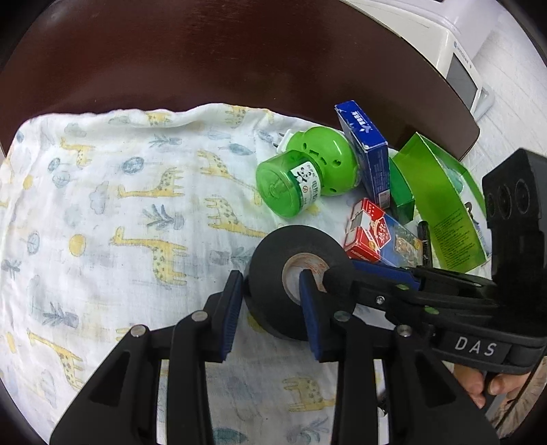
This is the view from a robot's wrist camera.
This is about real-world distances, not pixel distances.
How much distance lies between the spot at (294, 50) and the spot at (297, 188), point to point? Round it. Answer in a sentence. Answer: The spot at (294, 50) and the spot at (297, 188) sit about 13 cm from each other.
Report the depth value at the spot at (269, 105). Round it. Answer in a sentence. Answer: Measured from the camera, the spot at (269, 105) is 19 cm away.
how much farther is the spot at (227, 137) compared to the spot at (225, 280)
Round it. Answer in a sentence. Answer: From the viewpoint, the spot at (227, 137) is farther than the spot at (225, 280) by approximately 6 cm.
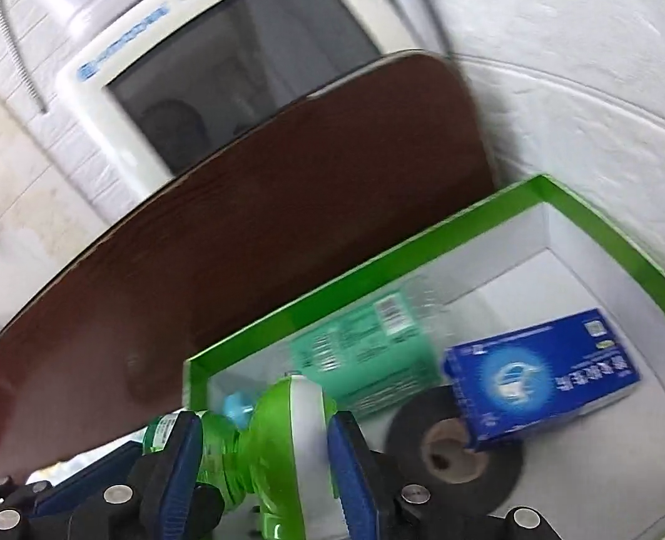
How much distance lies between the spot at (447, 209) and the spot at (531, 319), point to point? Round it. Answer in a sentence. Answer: The spot at (447, 209) and the spot at (531, 319) sit about 9 cm from each other.
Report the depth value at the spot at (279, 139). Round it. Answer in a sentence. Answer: Measured from the camera, the spot at (279, 139) is 20 cm away.
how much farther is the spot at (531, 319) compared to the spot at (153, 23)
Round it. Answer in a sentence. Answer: From the viewpoint, the spot at (531, 319) is farther than the spot at (153, 23) by approximately 4 cm.
